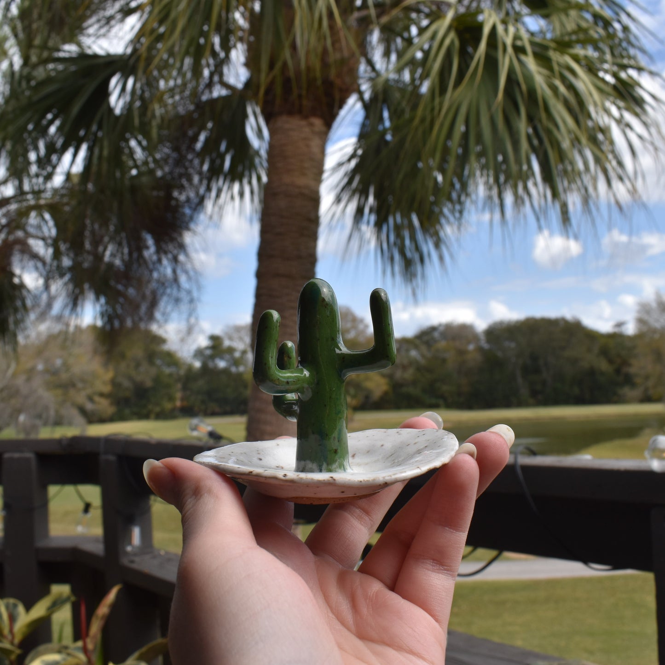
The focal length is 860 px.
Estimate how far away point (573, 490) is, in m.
0.448
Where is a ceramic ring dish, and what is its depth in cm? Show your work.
Location: (326, 413)
Edges: (310, 281), (338, 500)
Span in the image = √((338 − 310)² + (500 − 281)²) = 221 px
Real span ≈ 8.8 cm
Distance = focal length × real span ÷ span in the image = 860 × 8.8 ÷ 221 = 34.2 cm
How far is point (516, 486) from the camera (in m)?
0.474
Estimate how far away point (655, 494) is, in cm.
41.9
